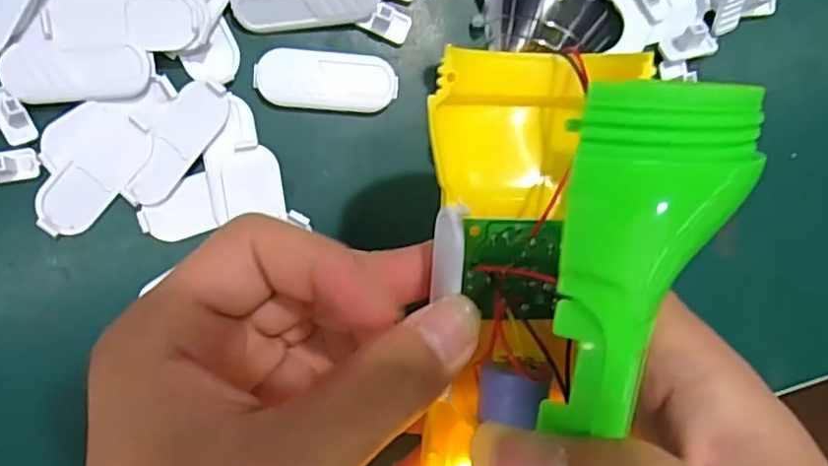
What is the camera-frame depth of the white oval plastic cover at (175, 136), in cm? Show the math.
Opposite edges: (218, 85), (127, 199)
Actual size parallel to the image plane ≈ 5.0 cm
Apparent size = √((218 - 127)² + (199 - 85)²) = 146 px
Focal length ≈ 620 px
Depth = focal length × actual size / apparent size = 620 × 5.0 / 146 = 21.2 cm
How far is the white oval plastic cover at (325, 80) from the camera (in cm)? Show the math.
Opposite edges: (253, 75), (398, 87)
Actual size parallel to the image plane ≈ 5.2 cm
Apparent size = √((398 - 253)² + (87 - 75)²) = 145 px
Depth = focal length × actual size / apparent size = 620 × 5.2 / 145 = 22.2 cm
